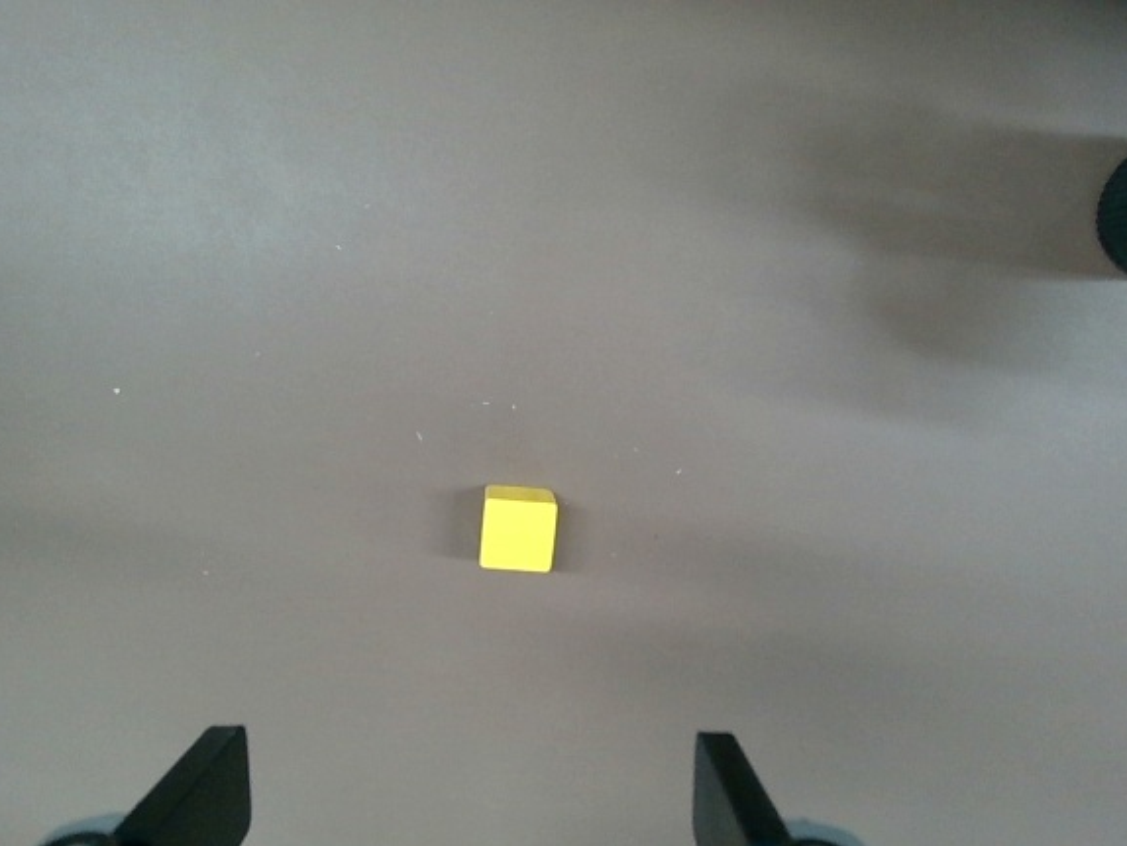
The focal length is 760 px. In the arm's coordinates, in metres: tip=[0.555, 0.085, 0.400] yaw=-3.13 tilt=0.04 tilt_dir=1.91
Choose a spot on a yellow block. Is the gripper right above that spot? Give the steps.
Yellow block: at (521, 515)
Where the gripper would land: (501, 470)
Gap right in the picture: about 0.014 m
Gap up in the picture: about -0.023 m
Picture right, in the arm's axes = (cos(yaw), sin(yaw)) = (cos(-3.13), sin(-3.13)) = (-1.000, -0.012)
Picture up, in the arm's axes = (-sin(yaw), cos(yaw)) = (0.012, -1.000)
Move = gap right * picture right + gap up * picture up = 0.014 * (-1.000, -0.012) + (-0.023) * (0.012, -1.000) = (-0.014, 0.023) m
Target = tip + move = (0.555, 0.085) + (-0.014, 0.023) = (0.541, 0.108) m
Distance to move = sqrt((-0.014)^2 + 0.023^2) = 0.027 m
Lined up (within 0.02 m)? 0.027 >= 0.02, so no
